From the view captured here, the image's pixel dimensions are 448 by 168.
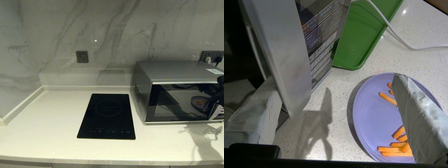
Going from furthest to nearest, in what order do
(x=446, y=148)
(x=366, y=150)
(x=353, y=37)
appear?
1. (x=353, y=37)
2. (x=366, y=150)
3. (x=446, y=148)

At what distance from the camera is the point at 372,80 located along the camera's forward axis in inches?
12.73

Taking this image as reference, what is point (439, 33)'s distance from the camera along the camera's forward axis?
0.43m

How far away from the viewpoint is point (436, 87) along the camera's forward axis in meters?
0.36

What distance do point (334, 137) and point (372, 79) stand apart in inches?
5.56

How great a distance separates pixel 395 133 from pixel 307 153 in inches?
6.90

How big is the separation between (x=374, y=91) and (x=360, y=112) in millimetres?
58

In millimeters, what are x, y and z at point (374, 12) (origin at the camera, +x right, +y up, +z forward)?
(103, 194, 416)

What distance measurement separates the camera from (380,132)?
11.92 inches

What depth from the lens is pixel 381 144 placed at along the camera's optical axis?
0.29 metres

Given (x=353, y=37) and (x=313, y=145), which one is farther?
(x=353, y=37)

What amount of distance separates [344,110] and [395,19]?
0.30 meters

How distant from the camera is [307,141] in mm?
274

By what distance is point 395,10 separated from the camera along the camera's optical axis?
0.43 m

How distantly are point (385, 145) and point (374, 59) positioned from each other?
0.629 feet

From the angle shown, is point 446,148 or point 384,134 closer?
point 446,148

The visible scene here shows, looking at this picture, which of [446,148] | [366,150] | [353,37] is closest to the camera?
[446,148]

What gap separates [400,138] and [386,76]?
0.419 feet

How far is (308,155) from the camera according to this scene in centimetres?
26.5

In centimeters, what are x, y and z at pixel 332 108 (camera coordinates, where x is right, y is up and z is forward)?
(-0.9, -5.0, 30.7)

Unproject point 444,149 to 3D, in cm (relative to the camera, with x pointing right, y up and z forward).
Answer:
(5.1, -3.1, 7.4)

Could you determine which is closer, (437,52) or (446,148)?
(446,148)

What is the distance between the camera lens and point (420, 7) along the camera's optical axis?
18.05 inches
